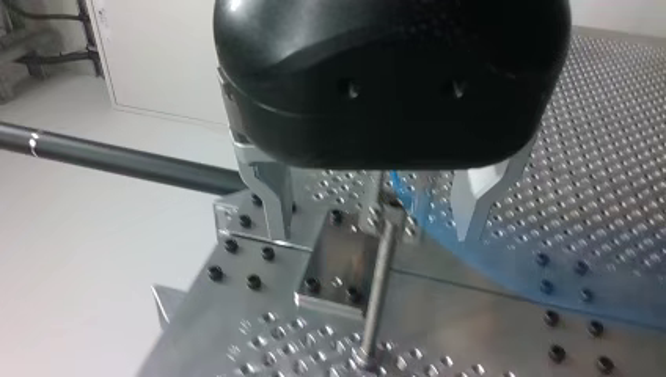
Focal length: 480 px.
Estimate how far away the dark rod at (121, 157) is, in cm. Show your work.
Actual size: about 2.8 cm
Edges: (118, 174), (123, 148)
Size in pixels = sqrt((123 - 118)^2 + (174 - 148)^2) = 26 px
Distance from the camera = focal length * actual size / size in pixels = 480 * 2.8 / 26 = 51.7 cm
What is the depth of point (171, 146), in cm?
168.3
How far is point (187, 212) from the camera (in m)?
1.44
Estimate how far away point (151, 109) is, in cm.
182.2
